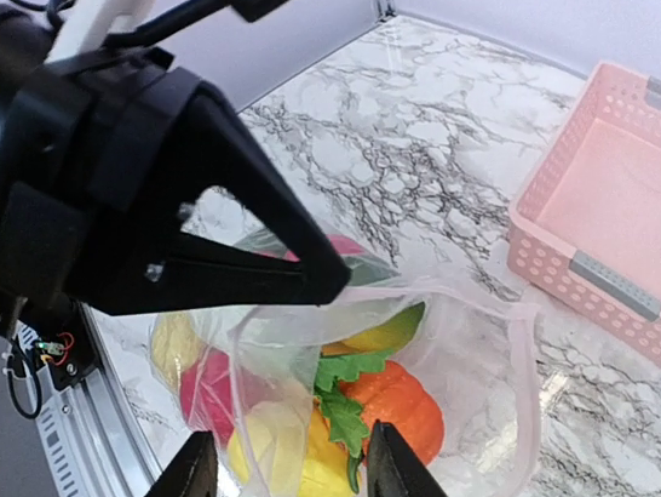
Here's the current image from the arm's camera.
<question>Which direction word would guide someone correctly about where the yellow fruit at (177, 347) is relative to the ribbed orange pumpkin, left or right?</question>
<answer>Left</answer>
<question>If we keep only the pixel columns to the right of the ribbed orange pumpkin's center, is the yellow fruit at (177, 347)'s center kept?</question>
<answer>No</answer>
